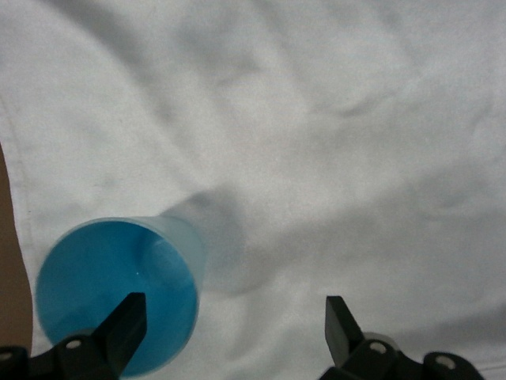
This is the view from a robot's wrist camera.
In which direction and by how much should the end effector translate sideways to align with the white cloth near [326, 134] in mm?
60 right
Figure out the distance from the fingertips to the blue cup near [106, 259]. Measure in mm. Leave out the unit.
86
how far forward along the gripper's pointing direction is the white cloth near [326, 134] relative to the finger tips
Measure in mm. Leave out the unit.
62
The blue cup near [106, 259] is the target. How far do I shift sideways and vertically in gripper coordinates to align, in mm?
80 left, 20 up
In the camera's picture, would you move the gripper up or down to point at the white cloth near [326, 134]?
up
